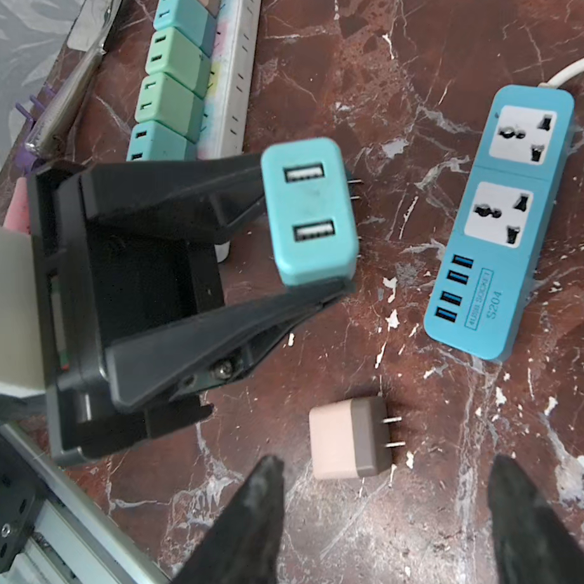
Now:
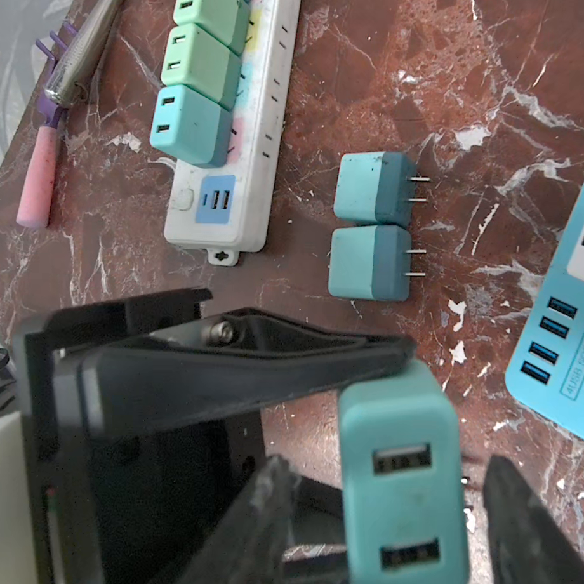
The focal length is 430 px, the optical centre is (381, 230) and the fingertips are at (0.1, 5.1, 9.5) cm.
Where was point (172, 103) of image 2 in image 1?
[145, 136]
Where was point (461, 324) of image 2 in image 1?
[394, 295]
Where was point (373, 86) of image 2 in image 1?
[315, 116]
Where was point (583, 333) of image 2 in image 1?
[478, 277]
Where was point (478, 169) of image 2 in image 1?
[401, 171]
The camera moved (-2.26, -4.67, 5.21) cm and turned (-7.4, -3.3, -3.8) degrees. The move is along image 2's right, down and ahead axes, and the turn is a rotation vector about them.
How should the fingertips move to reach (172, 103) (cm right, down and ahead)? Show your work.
Match in image 1: (145, 136)
Lens distortion: small
Without the rotation = (145, 136) rotated by (7.4, 3.3, 3.8) degrees = (176, 64)
Parallax in y = 64 - 103 = -39 px
Pixels from centre = 64 - 230 = -166 px
Depth = (focal length * move down - pixels from centre * move ahead) / parallax = (430 * (-4.67) - (-166) * 5.21) / (-39) = (-2008.1 - (-864.86)) / (-39) = -1143.24 / (-39) = 29.3 cm
Right of the camera: about -14.2 cm
Down from the camera: about -8.0 cm
Offset = (right, down, depth) - fingertips = (-14.2, -8.0, 29.3) - (0.1, 5.1, 9.5) = (-14.3, -13.1, 19.8) cm
Would closing now pinch that exact spot? no
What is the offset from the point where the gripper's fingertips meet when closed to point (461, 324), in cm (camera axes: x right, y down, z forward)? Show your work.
Match in image 1: (394, 295)
Lens distortion: small
Without the rotation = (394, 295) rotated by (7.4, 3.3, 3.8) degrees = (416, 241)
Parallax in y = 241 - 324 = -83 px
Pixels from centre = 241 - 230 = 11 px
Depth = (focal length * move down - pixels from centre * move ahead) / parallax = (430 * (-4.67) - 11 * 5.21) / (-83) = (-2008.1 - 57.31) / (-83) = -2065.41 / (-83) = 24.9 cm
Right of the camera: about 4.6 cm
Down from the camera: about 5.1 cm
Offset = (right, down, depth) - fingertips = (4.6, 5.1, 24.9) - (0.1, 5.1, 9.5) = (4.5, 0.0, 15.4) cm
Would closing now pinch that exact spot? no
